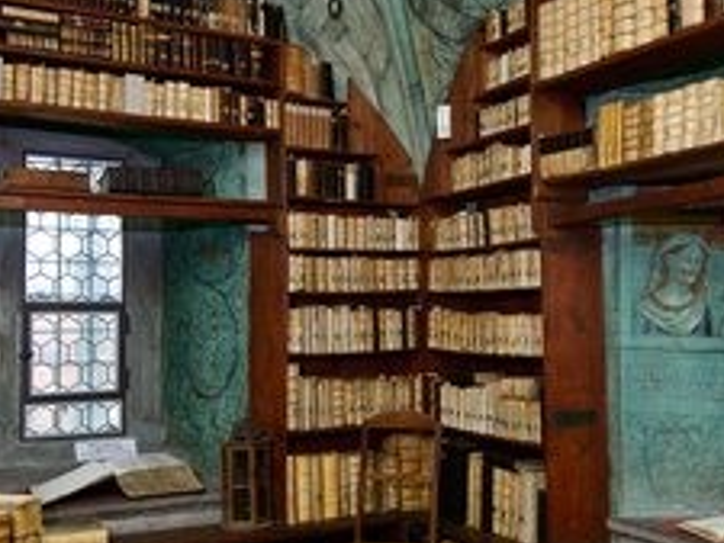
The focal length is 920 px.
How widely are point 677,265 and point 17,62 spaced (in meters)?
3.31

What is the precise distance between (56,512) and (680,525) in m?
3.09

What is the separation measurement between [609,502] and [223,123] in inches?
110

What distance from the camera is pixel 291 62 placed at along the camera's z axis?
5385mm

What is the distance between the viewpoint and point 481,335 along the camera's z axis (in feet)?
16.1

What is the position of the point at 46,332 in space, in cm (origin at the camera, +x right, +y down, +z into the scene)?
(-190, 38, 575)

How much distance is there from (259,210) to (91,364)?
1.65m

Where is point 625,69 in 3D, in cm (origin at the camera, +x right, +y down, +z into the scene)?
(112, -85, 387)

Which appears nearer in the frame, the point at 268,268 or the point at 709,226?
the point at 709,226

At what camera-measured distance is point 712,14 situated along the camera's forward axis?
3.22 metres

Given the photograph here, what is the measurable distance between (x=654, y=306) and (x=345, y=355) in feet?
6.07

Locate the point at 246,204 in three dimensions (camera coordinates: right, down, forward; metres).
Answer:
(-0.61, -0.36, 5.06)

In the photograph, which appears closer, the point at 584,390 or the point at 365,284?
the point at 584,390

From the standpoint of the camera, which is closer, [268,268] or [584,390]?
[584,390]

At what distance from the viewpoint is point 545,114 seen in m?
4.26

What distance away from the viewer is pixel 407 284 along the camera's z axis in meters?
5.45

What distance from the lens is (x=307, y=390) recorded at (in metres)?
5.12

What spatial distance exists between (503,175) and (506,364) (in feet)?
3.42

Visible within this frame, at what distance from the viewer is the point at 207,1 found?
5.19 m

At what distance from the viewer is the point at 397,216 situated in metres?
5.46

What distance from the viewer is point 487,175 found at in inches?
192
